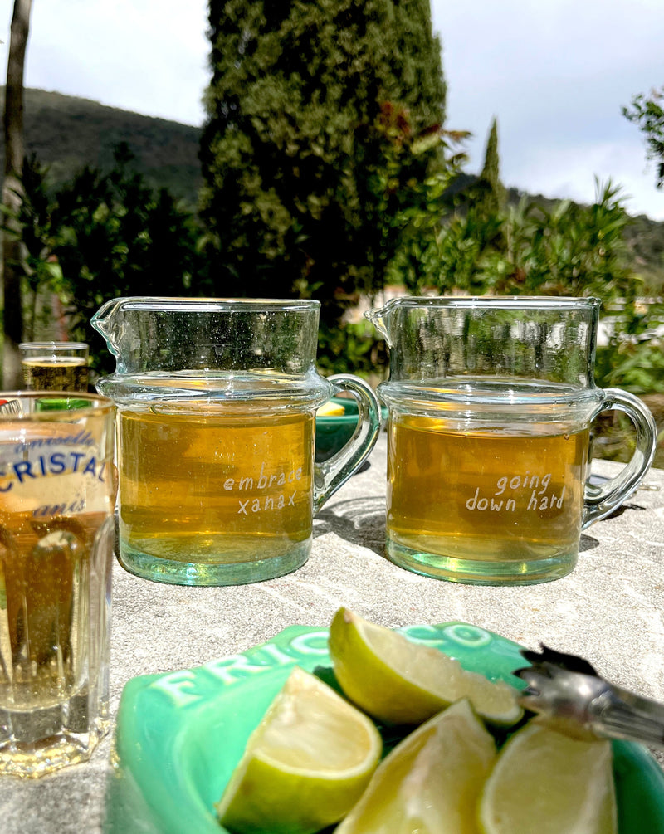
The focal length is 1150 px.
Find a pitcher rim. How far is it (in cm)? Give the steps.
Position in the image: (497, 302)
Edges: (385, 302), (601, 302)
Apparent size = 601 - 385 = 216 px
True size ≈ 8.9 cm
Distance from the camera = focal length · true size / apparent size = 1150 · 8.9 / 216 = 47.4 cm
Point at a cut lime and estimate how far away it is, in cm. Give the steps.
Position in the image: (408, 676)
Edges: (329, 646), (520, 716)
Apparent size = √((520 - 329)² + (716 - 646)²) = 203 px
True size ≈ 6.1 cm
Distance from the camera = focal length · true size / apparent size = 1150 · 6.1 / 203 = 34.6 cm
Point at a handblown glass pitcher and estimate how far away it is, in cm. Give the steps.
Position in the image: (495, 435)
Edges: (493, 297), (500, 582)
Apparent size = √((500 - 493)² + (582 - 297)²) = 285 px
True size ≈ 11.9 cm
Distance from the camera = focal length · true size / apparent size = 1150 · 11.9 / 285 = 48.0 cm
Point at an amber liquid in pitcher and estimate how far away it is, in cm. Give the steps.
Position in the image: (485, 490)
Edges: (388, 483), (583, 495)
Apparent size = √((583 - 388)² + (495 - 483)²) = 195 px
True size ≈ 8.0 cm
Distance from the camera = focal length · true size / apparent size = 1150 · 8.0 / 195 = 47.2 cm
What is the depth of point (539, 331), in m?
0.476
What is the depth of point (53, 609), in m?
0.361
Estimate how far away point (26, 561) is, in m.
0.357
